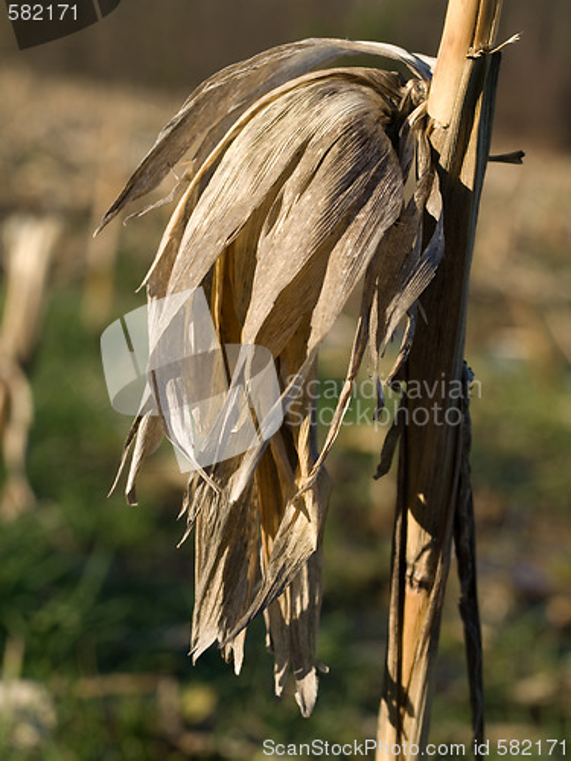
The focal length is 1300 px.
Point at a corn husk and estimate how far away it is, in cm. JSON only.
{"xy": [280, 291], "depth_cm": 50.2}
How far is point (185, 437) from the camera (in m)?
0.53
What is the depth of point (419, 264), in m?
0.49
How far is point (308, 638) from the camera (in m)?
0.57
